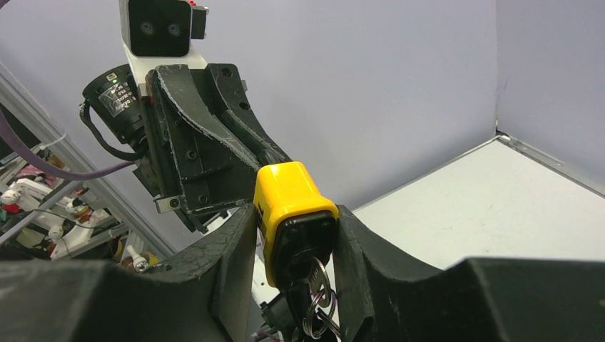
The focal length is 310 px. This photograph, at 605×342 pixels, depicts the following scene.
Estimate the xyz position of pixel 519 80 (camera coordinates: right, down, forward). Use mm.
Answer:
(567, -232, 792)

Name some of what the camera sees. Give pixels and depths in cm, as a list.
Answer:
- yellow padlock [289,189]: 12.2 cm

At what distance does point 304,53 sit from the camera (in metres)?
0.675

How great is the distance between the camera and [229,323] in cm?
8.1

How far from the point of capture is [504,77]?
0.833 m

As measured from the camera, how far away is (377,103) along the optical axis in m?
0.794

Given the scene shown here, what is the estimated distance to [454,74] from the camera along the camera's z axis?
2.670 ft

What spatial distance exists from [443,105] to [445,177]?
206 millimetres

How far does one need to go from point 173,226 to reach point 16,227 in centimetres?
34.4

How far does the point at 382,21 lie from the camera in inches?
26.99

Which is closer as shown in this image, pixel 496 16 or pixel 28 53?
pixel 28 53

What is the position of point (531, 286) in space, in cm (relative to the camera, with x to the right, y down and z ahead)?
(2.5, 1.2, 3.3)

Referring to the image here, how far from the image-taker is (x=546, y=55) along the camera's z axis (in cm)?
69.0

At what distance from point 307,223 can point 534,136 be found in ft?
3.186

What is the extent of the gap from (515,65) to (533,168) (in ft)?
0.888

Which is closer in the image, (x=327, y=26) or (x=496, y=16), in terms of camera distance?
(x=327, y=26)

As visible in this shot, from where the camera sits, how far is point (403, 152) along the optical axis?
906 millimetres

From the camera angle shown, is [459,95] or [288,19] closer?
[288,19]
